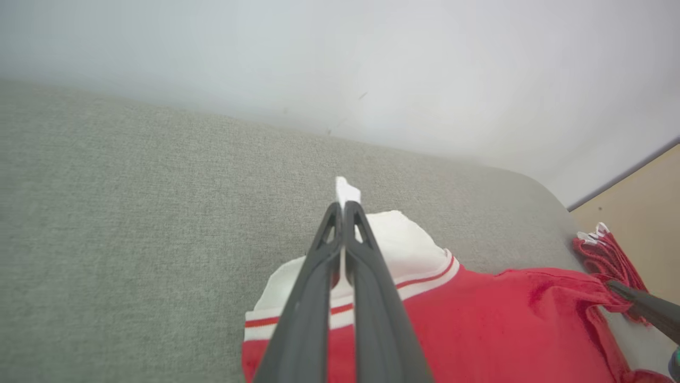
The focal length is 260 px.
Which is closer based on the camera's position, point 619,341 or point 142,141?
point 142,141

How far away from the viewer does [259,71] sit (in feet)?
1.28

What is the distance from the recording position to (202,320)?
0.15 m

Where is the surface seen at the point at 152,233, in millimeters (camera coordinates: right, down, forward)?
(-122, 20, 166)

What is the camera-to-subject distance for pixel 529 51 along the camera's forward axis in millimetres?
467

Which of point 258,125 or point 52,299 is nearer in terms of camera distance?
point 52,299

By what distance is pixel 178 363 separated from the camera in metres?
0.13

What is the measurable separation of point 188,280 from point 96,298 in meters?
0.04

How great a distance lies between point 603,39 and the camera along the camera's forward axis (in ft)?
1.55

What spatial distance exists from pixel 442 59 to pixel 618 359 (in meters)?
0.49

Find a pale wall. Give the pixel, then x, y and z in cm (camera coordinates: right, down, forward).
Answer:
(372,52), at (5.4, -24.1, 40.9)

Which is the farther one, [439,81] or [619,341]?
[439,81]

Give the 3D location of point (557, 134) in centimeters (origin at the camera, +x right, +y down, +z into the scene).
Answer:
(59.6, -18.5, 67.6)

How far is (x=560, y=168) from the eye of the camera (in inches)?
31.77

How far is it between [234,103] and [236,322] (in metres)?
0.37

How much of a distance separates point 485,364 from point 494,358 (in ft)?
0.05

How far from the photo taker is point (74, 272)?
0.446 feet

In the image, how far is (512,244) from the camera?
34.2 centimetres
